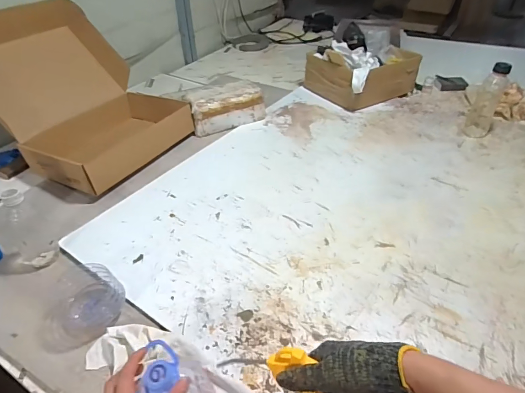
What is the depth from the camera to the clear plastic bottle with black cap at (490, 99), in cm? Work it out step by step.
Edges: (501, 61), (471, 137)
True size parallel to the image plane ≈ 21.9 cm
Size in the image = √((501 - 471)² + (137 - 61)²) = 82 px
Focal length ≈ 360 px
Distance = focal length × true size / size in the image = 360 × 21.9 / 82 = 96.1 cm
